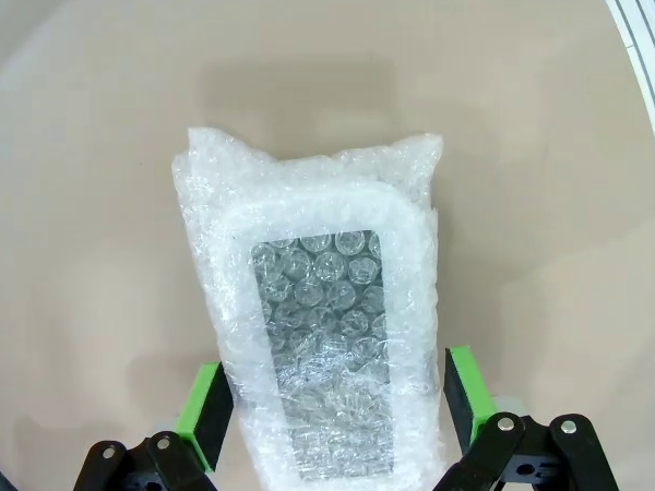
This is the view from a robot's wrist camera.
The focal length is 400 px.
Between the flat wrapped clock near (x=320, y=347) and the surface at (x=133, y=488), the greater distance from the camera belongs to the flat wrapped clock near (x=320, y=347).
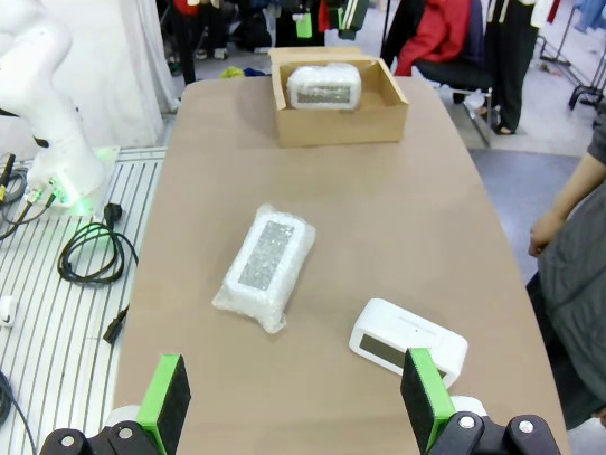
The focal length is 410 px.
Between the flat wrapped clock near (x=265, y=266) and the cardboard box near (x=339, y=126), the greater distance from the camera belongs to the cardboard box.
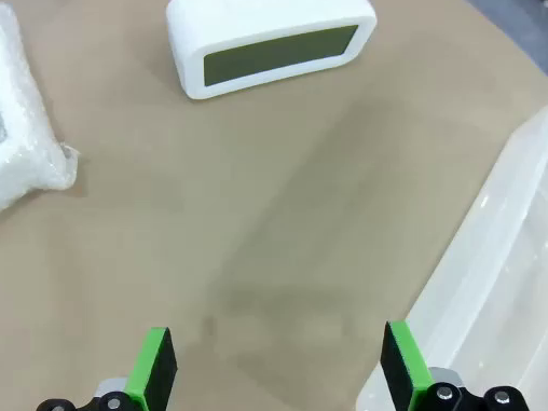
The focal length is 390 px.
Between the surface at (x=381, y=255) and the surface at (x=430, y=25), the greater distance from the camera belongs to the surface at (x=430, y=25).
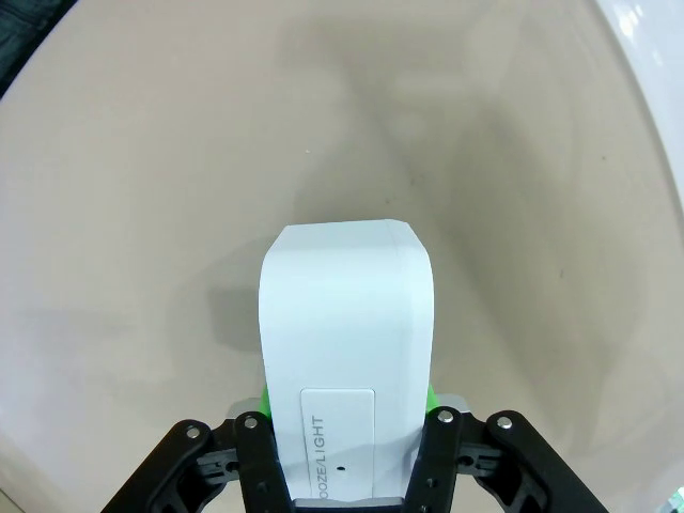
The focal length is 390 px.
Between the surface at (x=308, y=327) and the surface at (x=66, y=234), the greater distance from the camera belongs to the surface at (x=66, y=234).
